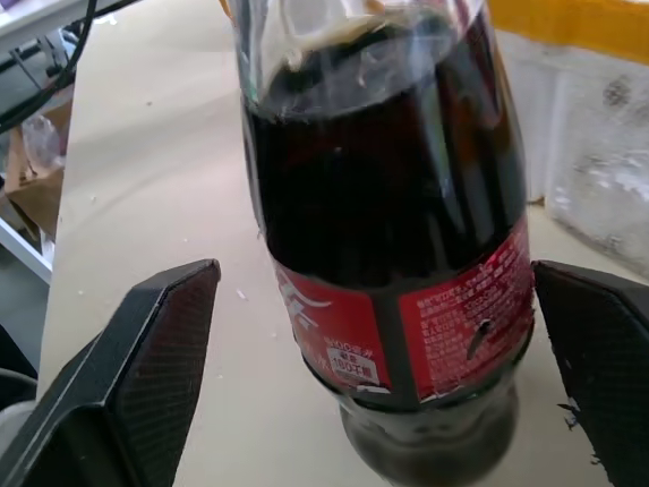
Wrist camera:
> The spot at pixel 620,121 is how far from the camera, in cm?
13.5 cm.
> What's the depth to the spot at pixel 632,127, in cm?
13.2 cm.
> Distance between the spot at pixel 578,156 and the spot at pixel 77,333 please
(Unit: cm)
24.0 cm.
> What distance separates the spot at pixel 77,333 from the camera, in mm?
228 mm.
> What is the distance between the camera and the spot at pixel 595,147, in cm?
14.7 cm.
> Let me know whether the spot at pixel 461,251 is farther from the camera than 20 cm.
No.
